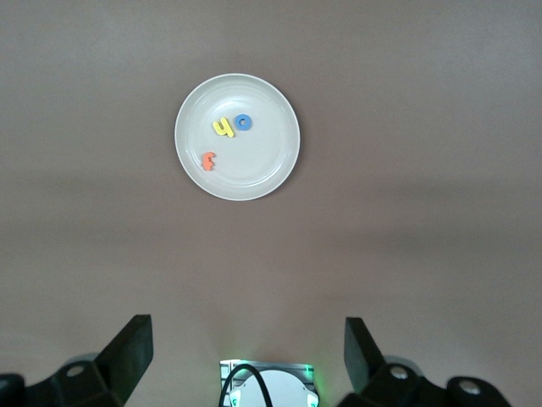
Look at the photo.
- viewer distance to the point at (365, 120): 52.0 cm.
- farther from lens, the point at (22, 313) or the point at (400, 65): The point at (22, 313).
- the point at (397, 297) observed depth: 61.5 cm.
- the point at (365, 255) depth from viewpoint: 59.2 cm.
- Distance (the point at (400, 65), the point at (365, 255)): 31.9 cm.
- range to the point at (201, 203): 57.9 cm.
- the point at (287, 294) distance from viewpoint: 62.7 cm.
